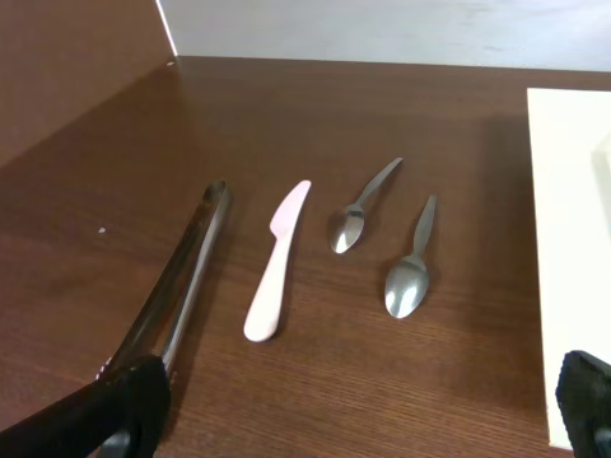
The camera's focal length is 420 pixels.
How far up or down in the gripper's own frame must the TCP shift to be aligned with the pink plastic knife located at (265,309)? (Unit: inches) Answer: You'd move 3.8 inches down.
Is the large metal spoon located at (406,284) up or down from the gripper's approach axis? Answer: Move down.
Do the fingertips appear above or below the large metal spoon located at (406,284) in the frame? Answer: The fingertips appear below the large metal spoon located at (406,284) in the frame.
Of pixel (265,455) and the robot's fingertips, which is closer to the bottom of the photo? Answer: Pixel (265,455) is nearer the bottom of the photo than the robot's fingertips.
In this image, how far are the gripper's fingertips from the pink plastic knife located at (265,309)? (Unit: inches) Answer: That's about 7.6 inches.
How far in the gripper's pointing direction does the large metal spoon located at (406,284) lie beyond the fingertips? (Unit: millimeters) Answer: 159 millimeters along the approach axis.
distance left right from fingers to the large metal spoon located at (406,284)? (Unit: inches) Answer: About 1.1 inches to the right.
